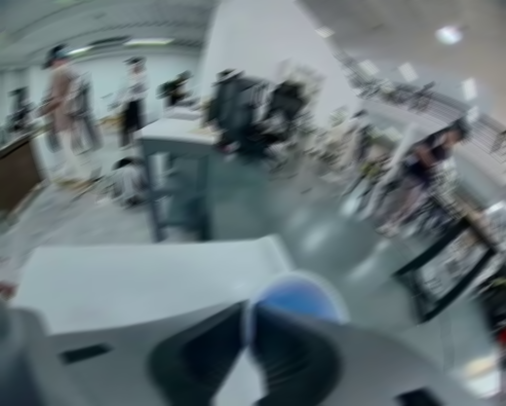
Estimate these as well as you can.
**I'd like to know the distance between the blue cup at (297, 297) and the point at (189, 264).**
138 millimetres

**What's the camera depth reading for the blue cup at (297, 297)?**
112 millimetres

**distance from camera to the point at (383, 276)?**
942 millimetres

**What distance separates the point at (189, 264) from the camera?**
180 millimetres

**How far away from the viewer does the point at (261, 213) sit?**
1193 millimetres

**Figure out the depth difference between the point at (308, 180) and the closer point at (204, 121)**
1148 millimetres

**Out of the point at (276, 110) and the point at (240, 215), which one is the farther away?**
The point at (276, 110)

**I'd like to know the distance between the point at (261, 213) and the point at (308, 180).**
1277 millimetres

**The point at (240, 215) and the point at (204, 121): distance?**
706 millimetres

